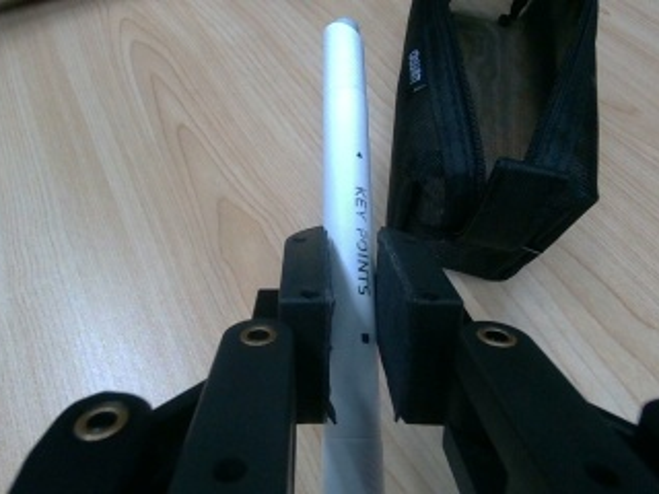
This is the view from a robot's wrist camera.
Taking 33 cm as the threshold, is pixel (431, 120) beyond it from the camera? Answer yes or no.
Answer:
no
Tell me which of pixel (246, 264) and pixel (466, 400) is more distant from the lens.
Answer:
pixel (246, 264)
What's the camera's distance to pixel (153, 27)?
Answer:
29.3 cm
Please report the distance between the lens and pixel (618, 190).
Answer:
22.7 cm
